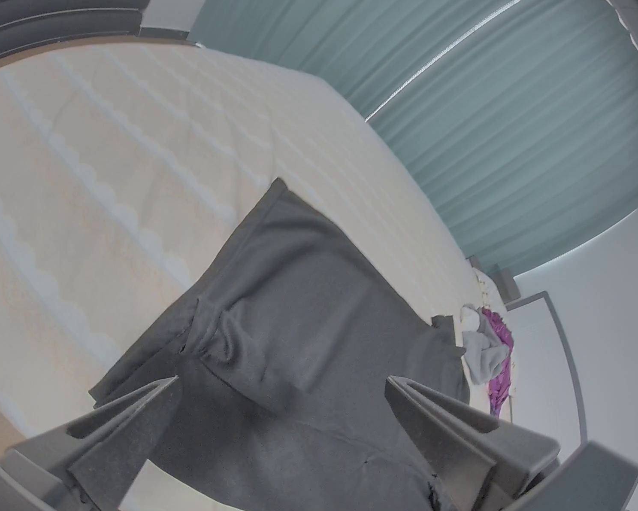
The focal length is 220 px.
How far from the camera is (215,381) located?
4.91 inches

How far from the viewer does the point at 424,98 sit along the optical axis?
1.186m

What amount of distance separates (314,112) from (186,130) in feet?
1.542

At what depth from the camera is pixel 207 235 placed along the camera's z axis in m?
0.180

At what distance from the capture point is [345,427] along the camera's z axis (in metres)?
0.180

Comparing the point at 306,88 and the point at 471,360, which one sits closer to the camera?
the point at 471,360

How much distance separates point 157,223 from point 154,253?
2.8cm

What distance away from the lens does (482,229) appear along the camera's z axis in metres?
1.515

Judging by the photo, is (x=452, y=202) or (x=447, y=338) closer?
(x=447, y=338)

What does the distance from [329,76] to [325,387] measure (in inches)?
66.61

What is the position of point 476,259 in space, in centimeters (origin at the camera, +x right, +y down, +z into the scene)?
(130.7, 1.2, 167.4)

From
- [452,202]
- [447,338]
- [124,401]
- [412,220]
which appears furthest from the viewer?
[452,202]

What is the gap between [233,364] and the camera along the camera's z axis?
140mm

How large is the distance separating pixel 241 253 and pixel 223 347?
85 millimetres

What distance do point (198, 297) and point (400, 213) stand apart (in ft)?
1.990

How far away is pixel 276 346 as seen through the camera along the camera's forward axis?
17.3 cm

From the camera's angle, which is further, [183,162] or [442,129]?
[442,129]

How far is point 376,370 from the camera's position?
25.0 centimetres

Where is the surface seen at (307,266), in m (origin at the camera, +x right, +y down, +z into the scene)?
(-0.013, 0.012, 0.244)

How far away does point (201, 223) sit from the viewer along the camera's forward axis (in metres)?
0.180

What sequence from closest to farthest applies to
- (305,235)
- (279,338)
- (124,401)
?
1. (124,401)
2. (279,338)
3. (305,235)

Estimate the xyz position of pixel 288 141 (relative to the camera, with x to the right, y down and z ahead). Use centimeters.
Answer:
(-5.0, -20.7, 37.9)

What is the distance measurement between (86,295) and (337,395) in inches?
8.87
